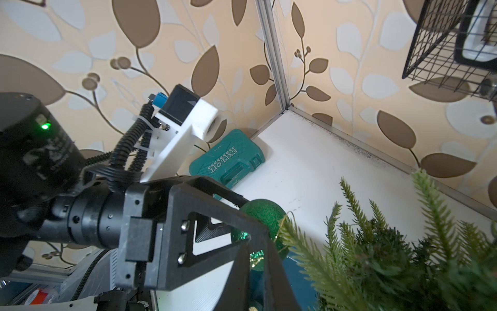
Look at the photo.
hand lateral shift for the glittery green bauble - 0.8 centimetres right.
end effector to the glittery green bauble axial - 5.4 centimetres.
